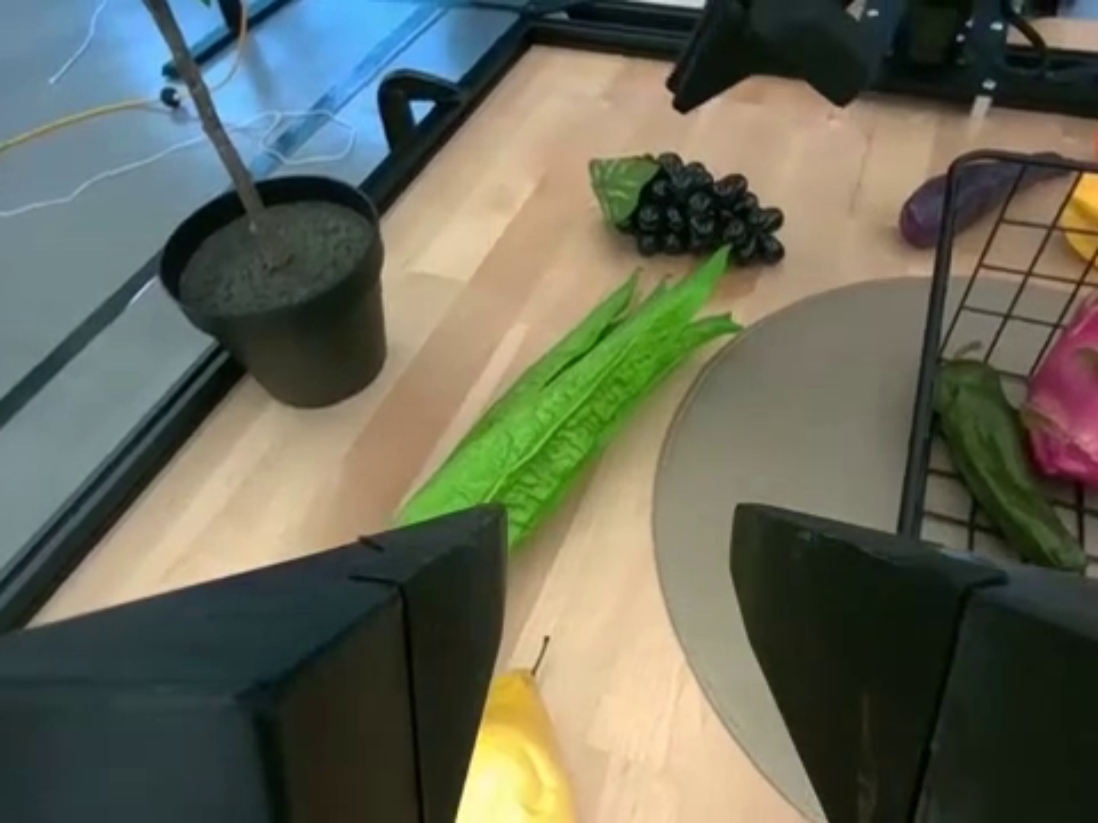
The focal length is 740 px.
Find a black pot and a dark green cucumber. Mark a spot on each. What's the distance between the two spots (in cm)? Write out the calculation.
Black pot: at (307, 346), depth: about 44.0 cm
Dark green cucumber: at (977, 419), depth: about 41.2 cm
Offset in the image plane: about 38.6 cm
Depth offset = 44.0 - 41.2 = 2.8 cm
Total distance = sqrt(offset in the image plane^2 + depth offset^2) = sqrt(38.6^2 + 2.8^2) = 38.7 cm
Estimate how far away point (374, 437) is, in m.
0.486
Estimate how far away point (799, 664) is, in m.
0.087
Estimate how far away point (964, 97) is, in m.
0.747
